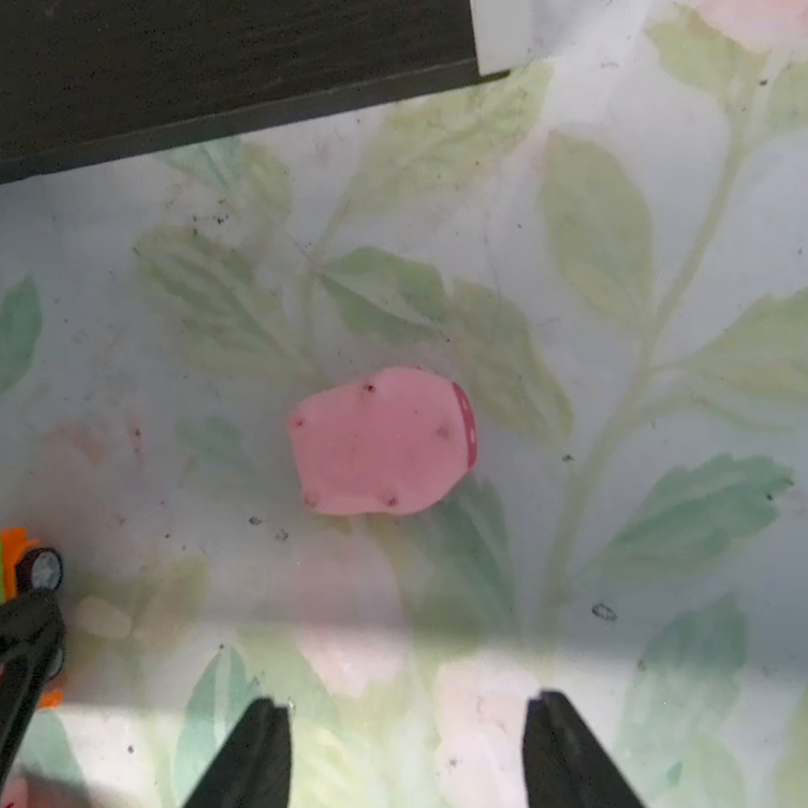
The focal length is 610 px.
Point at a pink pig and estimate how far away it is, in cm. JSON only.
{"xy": [385, 435], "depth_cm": 13.4}
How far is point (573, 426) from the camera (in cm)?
15.5
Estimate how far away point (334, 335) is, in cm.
16.6
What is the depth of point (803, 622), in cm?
14.4
